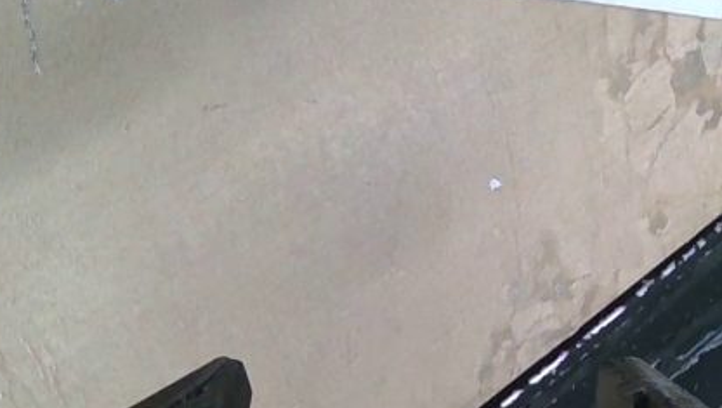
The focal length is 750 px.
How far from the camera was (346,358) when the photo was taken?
0.314 m

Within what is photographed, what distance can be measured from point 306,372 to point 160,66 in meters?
0.130

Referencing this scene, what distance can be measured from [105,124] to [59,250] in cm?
4.4

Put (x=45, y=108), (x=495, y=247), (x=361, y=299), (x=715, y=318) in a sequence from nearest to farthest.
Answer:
(x=45, y=108) → (x=361, y=299) → (x=495, y=247) → (x=715, y=318)

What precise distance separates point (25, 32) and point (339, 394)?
0.579ft

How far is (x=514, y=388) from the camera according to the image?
357mm

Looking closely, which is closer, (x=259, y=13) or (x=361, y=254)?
(x=259, y=13)

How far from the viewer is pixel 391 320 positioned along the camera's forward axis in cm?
31.9

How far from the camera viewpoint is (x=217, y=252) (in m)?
0.281

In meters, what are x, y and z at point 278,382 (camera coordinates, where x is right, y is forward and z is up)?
(-0.032, 0.304, -0.072)

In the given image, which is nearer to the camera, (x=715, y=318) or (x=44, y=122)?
(x=44, y=122)

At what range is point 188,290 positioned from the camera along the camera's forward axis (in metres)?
0.280

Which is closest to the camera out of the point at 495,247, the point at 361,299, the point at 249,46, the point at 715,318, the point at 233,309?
the point at 249,46

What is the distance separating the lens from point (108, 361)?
27.4 cm

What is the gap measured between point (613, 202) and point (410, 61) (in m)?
0.132

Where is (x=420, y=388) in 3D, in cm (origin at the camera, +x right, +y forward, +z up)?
(2.8, 33.4, -8.3)

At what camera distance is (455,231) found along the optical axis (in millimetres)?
321

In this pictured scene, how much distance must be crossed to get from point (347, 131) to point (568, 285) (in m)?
0.141

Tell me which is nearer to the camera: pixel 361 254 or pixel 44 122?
pixel 44 122

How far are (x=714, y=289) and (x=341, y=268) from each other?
22.8 centimetres

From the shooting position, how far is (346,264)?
303 millimetres

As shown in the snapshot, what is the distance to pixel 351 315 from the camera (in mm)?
310

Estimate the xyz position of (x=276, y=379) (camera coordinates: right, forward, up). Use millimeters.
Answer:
(-33, 303, -70)
